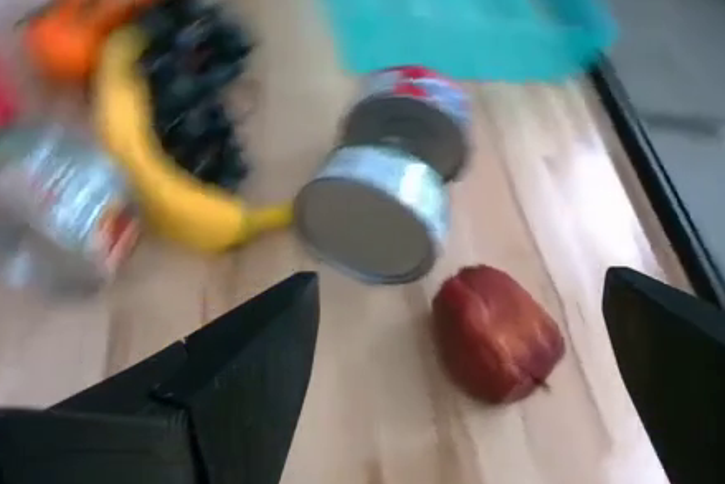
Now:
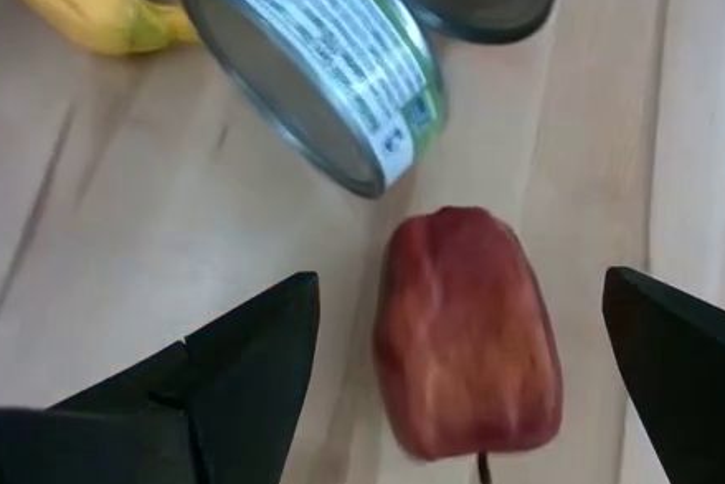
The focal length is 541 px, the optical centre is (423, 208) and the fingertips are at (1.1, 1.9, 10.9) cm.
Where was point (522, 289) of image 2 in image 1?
[519, 290]
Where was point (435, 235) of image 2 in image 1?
[466, 280]
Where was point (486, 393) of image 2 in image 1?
[530, 339]
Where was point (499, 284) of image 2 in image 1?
[507, 291]
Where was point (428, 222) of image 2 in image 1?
[459, 276]
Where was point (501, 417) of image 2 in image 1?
[542, 347]
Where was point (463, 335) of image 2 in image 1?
[506, 316]
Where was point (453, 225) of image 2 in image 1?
[472, 274]
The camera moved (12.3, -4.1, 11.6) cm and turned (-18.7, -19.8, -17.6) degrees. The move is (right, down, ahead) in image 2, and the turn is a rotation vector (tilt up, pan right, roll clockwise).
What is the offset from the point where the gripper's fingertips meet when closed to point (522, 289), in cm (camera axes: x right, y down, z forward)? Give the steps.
In image 1: (519, 290)
Lens distortion: small
Without the rotation = (519, 290) rotated by (18.7, 19.8, 17.6) degrees = (725, 172)
Disparity in x = 725 - 522 = 203 px
Pixels from centre = 725 - 423 = 302 px
Depth = (focal length * move right - pixels from centre * move ahead) / disparity = (541 * 12.3 - 302 * 11.6) / 203 = (6654.3 - 3503.2) / 203 = 3151.1 / 203 = 15.5 cm
Right of the camera = (x - centre x) * depth / focal length = (522 - 423) * 15.5 / 541 = 2.8 cm
Down from the camera = (y - centre y) * depth / focal length = (289 - 208) * 15.5 / 541 = 2.3 cm
From the fingertips = (right, down, depth) - fingertips = (2.8, 2.3, 15.5) - (1.1, 1.9, 10.9) = (1.7, 0.4, 4.6) cm
If I closed now, would that point be between the fingertips? no
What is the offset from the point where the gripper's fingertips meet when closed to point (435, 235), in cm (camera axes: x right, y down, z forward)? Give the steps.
In image 1: (466, 280)
Lens distortion: small
Without the rotation = (466, 280) rotated by (18.7, 19.8, 17.6) degrees = (669, 143)
Disparity in x = 669 - 435 = 234 px
Pixels from centre = 669 - 423 = 246 px
Depth = (focal length * move right - pixels from centre * move ahead) / disparity = (541 * 12.3 - 246 * 11.6) / 234 = (6654.3 - 2853.6) / 234 = 3800.7 / 234 = 16.2 cm
Right of the camera = (x - centre x) * depth / focal length = (435 - 423) * 16.2 / 541 = 0.4 cm
Down from the camera = (y - centre y) * depth / focal length = (235 - 208) * 16.2 / 541 = 0.8 cm
From the fingertips = (right, down, depth) - fingertips = (0.4, 0.8, 16.2) - (1.1, 1.9, 10.9) = (-0.7, -1.1, 5.3) cm
If I closed now, would that point be between the fingertips? no
